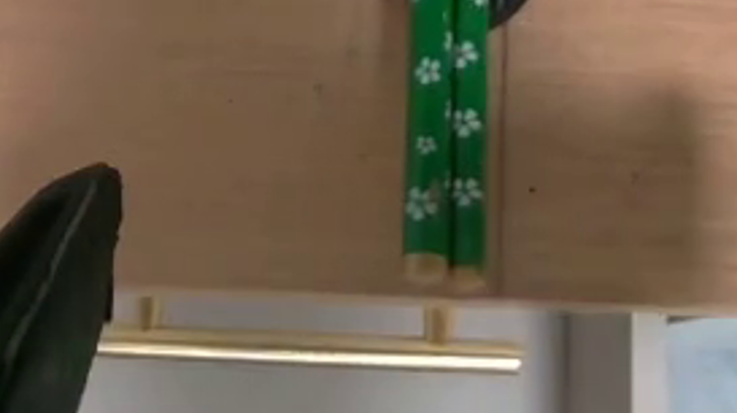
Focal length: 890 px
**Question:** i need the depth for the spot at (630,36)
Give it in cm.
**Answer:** 19.8

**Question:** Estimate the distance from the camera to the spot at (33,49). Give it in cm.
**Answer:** 19.0

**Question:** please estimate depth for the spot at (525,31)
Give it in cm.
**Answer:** 19.8

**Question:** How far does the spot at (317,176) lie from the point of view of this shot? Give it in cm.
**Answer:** 18.7

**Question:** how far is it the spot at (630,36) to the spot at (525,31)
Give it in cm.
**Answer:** 2.4

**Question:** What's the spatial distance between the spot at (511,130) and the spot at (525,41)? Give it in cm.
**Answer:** 2.1

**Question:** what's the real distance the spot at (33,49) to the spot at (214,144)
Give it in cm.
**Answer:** 4.4

